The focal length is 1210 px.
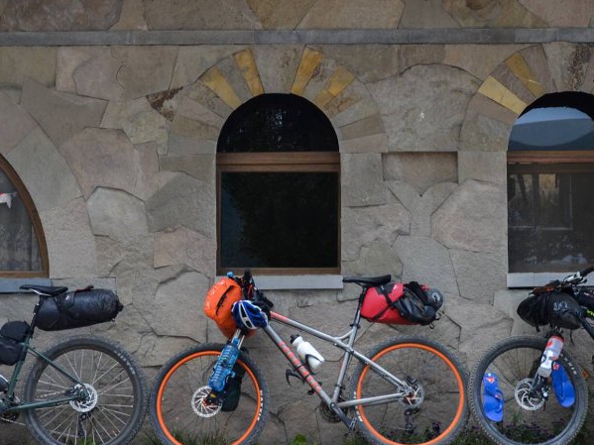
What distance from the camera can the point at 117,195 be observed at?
8295 mm

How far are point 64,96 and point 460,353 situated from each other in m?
3.24

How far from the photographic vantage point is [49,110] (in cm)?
837

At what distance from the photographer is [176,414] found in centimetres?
804

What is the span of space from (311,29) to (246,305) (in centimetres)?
202

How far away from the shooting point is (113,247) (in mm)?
8273

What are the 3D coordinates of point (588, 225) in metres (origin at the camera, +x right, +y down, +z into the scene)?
(2.05, 0.02, 8.48)

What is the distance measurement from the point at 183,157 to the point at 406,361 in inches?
80.7

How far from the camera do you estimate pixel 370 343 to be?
820cm

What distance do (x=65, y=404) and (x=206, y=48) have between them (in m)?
2.59

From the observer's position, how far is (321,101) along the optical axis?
27.1 ft

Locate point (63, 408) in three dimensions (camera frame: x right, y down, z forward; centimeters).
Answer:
(-156, 125, 806)

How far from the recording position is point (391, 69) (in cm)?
830

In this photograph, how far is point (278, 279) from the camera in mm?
8207

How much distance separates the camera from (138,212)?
828cm

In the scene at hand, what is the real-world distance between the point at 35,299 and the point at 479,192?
10.3ft

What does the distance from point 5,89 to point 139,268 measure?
155 centimetres

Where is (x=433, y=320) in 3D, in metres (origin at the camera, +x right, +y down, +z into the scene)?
(0.90, 0.64, 7.89)
